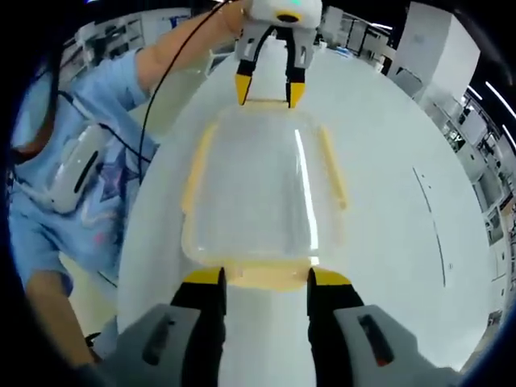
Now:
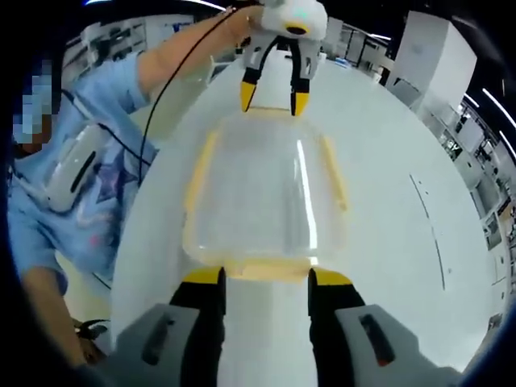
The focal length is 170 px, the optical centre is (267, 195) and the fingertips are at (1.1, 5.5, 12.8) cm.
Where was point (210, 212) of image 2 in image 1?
[207, 210]
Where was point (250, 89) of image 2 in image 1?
[245, 81]
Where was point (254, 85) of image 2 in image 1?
[249, 77]
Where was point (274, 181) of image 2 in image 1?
[269, 177]
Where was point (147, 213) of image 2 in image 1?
[148, 212]
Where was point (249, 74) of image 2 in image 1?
[244, 66]
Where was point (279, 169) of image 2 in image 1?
[277, 164]
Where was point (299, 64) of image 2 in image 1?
[293, 53]
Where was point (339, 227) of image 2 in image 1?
[338, 226]
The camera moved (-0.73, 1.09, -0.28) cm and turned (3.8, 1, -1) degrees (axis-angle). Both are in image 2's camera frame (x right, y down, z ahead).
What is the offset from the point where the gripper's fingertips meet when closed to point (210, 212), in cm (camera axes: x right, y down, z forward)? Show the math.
Same point in image 1: (207, 210)
Lens distortion: small
Corrected for the turn = (207, 210) rotated by (-3.8, -1, 1) degrees = (203, 220)
Parallax in y = 220 - 212 = 8 px, too small to triangulate
Depth ≈ 20.7 cm
Right of the camera ≈ -7.3 cm
Down from the camera ≈ 2.1 cm
From the fingertips = (right, down, depth) - fingertips = (-7.3, 2.1, 20.7) - (1.1, 5.5, 12.8) = (-8.4, -3.4, 7.9) cm
Would the fingertips close on that exact spot? no
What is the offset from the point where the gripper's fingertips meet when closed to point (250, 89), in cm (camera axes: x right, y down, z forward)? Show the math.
Same point in image 1: (245, 81)
Lens distortion: too large to triangulate
Depth ≈ 19.6 cm
Right of the camera ≈ -2.3 cm
Down from the camera ≈ -14.4 cm
From the fingertips = (right, down, depth) - fingertips = (-2.3, -14.4, 19.6) - (1.1, 5.5, 12.8) = (-3.4, -19.9, 6.8) cm
Would the fingertips close on that exact spot? no
